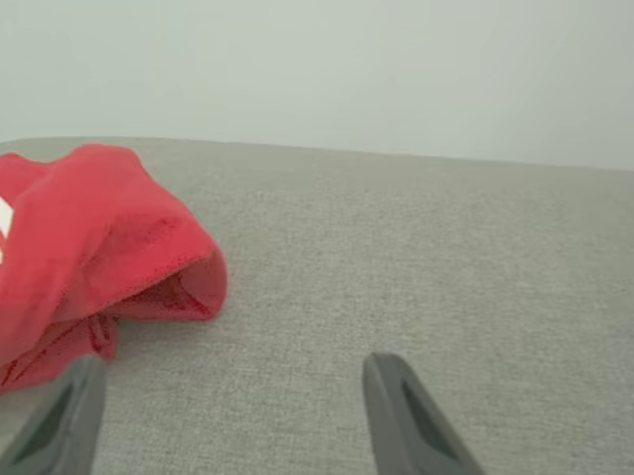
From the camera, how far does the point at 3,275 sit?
0.174m

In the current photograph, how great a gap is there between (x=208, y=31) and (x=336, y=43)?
114 mm

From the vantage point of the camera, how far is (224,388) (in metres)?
0.226

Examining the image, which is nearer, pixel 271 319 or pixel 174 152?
pixel 271 319

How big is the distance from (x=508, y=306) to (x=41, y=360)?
0.618 feet

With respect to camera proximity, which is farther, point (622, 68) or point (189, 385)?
point (622, 68)

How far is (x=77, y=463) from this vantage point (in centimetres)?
8.2

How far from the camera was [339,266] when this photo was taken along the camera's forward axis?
30.1 centimetres

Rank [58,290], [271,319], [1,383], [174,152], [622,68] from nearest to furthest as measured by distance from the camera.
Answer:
[58,290]
[1,383]
[271,319]
[174,152]
[622,68]

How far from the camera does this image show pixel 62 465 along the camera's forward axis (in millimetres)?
76

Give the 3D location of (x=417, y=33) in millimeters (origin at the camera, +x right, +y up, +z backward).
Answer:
(83, 170, -598)

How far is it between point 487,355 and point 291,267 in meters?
0.095

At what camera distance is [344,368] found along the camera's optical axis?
9.37 inches

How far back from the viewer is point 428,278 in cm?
29.3

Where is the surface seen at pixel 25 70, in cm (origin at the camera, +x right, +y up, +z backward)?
(-28.0, 16.2, -62.2)

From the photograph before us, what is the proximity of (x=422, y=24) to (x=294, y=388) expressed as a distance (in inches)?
17.45

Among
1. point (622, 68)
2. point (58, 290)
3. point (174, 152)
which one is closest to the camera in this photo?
point (58, 290)

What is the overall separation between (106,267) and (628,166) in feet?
1.823

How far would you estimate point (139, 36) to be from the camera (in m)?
0.607

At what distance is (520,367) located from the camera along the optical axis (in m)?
0.244

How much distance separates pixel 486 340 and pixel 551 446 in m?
0.054

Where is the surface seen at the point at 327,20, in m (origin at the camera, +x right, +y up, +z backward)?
(0.007, 0.184, -0.597)
